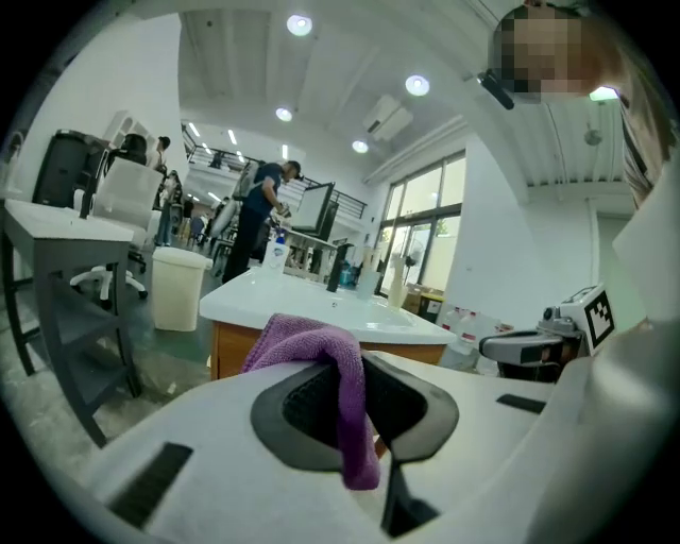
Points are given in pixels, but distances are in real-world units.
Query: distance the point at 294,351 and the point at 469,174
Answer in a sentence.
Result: That's roughly 14.1ft.
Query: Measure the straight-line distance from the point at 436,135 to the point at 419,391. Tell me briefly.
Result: About 18.0ft apart.
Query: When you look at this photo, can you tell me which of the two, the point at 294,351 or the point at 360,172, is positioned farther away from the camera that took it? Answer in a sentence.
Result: The point at 360,172 is the more distant one.
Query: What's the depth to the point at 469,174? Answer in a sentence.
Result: It's roughly 8.7ft from the lens.
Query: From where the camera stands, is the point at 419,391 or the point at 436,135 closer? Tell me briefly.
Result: Should be the point at 419,391.
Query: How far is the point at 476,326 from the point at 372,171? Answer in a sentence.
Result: I get 23.2ft.
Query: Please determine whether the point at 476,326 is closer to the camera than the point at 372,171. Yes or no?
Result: yes
